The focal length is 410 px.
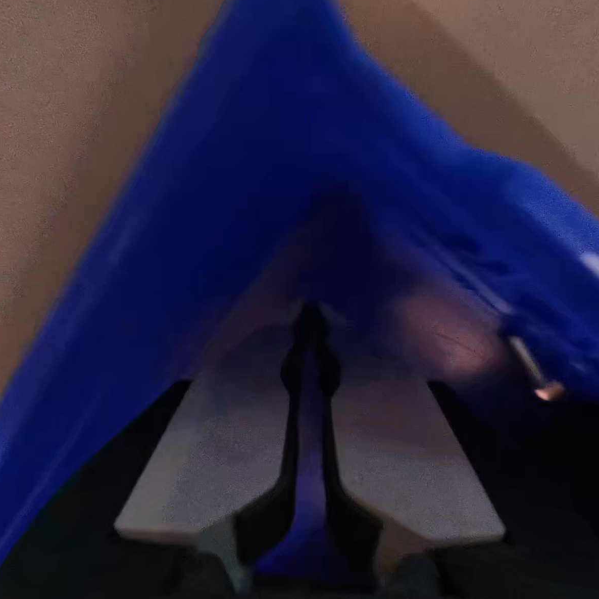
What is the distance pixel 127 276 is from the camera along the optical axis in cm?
6.9

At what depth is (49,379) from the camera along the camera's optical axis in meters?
0.07

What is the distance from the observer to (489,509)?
2.49 inches

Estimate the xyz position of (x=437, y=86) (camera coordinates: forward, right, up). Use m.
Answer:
(0.137, 0.044, 0.066)

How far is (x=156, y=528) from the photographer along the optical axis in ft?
0.20

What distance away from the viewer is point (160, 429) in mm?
81

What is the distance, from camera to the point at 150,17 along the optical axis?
0.14 m

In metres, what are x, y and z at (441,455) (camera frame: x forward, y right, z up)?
(0.074, 0.027, -0.030)

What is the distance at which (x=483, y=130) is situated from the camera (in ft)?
0.45

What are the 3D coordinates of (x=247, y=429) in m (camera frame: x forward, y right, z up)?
(0.081, -0.010, -0.027)

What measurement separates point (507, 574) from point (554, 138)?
133mm

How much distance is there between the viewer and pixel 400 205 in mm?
109

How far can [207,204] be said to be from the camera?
7.6 centimetres
